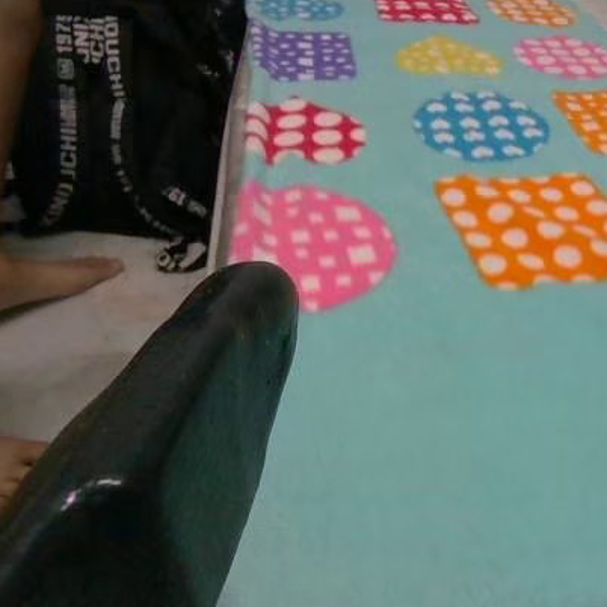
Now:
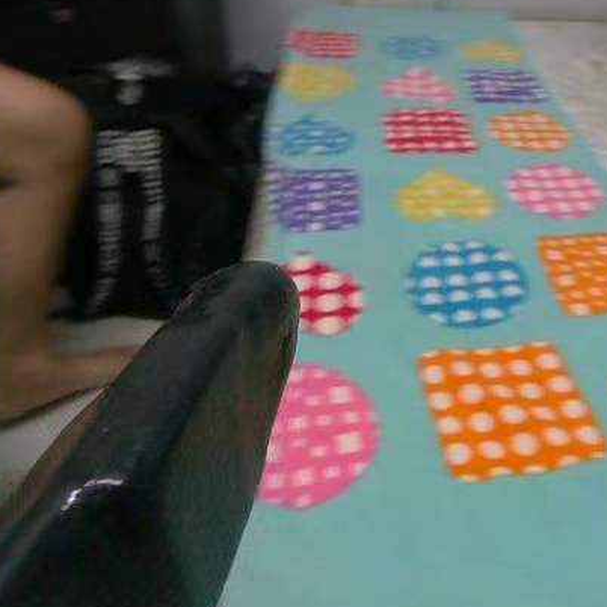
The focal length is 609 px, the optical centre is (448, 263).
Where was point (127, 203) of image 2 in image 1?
[86, 98]
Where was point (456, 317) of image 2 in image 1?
[473, 153]
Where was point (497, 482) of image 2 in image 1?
[539, 288]
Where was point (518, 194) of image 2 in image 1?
[527, 58]
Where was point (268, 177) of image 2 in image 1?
[251, 33]
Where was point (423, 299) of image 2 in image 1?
[434, 137]
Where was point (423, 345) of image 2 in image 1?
[439, 173]
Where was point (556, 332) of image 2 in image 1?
[586, 166]
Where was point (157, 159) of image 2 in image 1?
[119, 49]
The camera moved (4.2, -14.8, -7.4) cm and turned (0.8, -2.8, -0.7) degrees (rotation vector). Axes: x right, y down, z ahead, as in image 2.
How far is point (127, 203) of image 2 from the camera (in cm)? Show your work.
Match in image 1: (86, 98)
Lens distortion: small
Without the rotation = (86, 98) rotated by (-0.8, 2.8, 0.7) degrees = (128, 107)
Parallax in y = 107 - 203 = -96 px
Pixels from centre = 107 - 263 = -156 px
Depth = (focal length · move down - pixels from centre · move ahead) / parallax = (609 · (-14.8) - (-156) · (-7.4)) / (-96) = (-9013.2 - 1154.4) / (-96) = -10167.6 / (-96) = 105.9 cm
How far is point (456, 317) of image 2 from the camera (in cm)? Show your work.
Match in image 1: (473, 153)
Lens distortion: small
Without the rotation = (473, 153) rotated by (-0.8, 2.8, 0.7) degrees = (504, 162)
Parallax in y = 162 - 317 = -155 px
Pixels from centre = 162 - 263 = -101 px
Depth = (focal length · move down - pixels from centre · move ahead) / parallax = (609 · (-14.8) - (-101) · (-7.4)) / (-155) = (-9013.2 - 747.4) / (-155) = -9760.6 / (-155) = 63.0 cm
